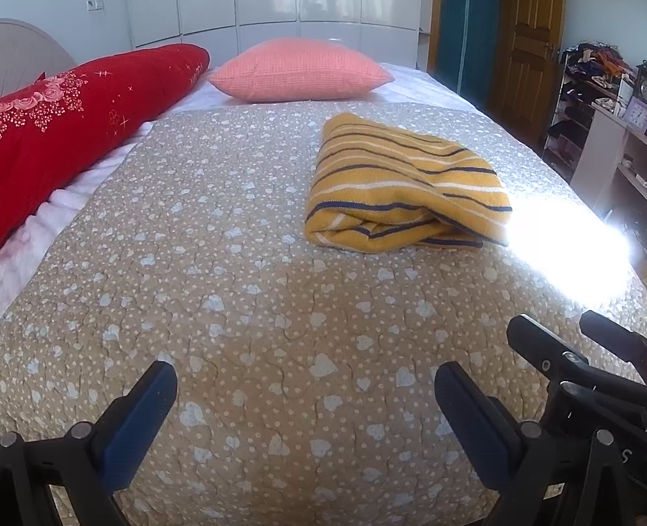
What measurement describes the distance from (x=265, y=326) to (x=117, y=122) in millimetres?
556

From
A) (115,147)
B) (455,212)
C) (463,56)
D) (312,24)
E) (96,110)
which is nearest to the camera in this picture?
(455,212)

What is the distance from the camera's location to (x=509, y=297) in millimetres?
253

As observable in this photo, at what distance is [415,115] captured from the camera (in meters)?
0.623

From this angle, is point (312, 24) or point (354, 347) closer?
point (354, 347)

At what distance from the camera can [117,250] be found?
0.283m

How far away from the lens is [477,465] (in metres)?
0.067

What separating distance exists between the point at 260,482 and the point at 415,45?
2466 millimetres

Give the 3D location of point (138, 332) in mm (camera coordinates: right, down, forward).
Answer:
(-149, 55, 209)

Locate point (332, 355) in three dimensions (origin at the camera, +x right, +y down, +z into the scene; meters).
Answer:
(0.007, 0.066, 0.211)

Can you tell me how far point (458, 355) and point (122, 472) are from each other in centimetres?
22.2

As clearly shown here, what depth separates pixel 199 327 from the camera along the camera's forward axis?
0.219 m

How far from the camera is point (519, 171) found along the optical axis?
0.447 m

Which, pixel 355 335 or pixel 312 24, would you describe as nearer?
pixel 355 335

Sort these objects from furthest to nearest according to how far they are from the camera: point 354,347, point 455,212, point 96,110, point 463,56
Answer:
point 463,56 → point 96,110 → point 455,212 → point 354,347

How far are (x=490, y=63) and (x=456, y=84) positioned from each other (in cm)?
51.0

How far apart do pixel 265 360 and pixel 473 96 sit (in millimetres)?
3615

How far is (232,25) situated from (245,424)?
2356mm

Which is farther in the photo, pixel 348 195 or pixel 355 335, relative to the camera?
pixel 348 195

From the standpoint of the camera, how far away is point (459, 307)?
241 mm

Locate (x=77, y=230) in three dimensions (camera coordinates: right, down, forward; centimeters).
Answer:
(-32.7, -4.8, 30.9)

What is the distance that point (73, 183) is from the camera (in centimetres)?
41.5

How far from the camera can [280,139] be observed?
498mm
